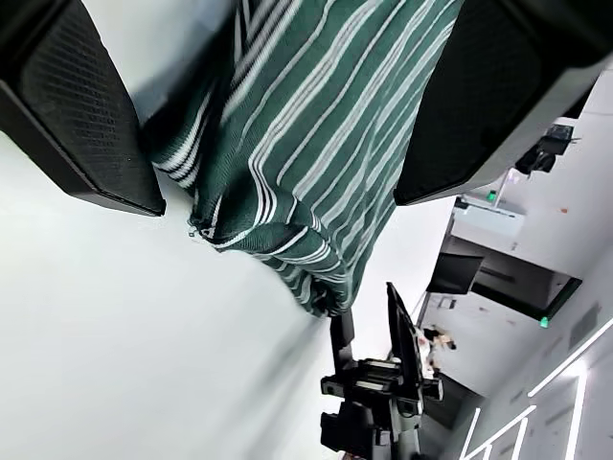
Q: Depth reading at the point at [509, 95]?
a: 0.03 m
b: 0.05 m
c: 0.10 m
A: b
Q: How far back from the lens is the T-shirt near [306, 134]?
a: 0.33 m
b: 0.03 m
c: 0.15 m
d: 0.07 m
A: c
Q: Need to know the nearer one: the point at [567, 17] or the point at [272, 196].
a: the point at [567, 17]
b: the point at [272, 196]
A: a
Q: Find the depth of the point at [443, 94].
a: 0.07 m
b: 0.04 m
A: a
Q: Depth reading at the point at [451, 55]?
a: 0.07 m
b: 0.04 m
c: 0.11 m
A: a
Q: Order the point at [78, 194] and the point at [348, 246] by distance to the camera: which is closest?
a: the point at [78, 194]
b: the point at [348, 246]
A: a
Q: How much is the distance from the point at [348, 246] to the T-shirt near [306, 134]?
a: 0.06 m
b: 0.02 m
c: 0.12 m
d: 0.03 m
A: c
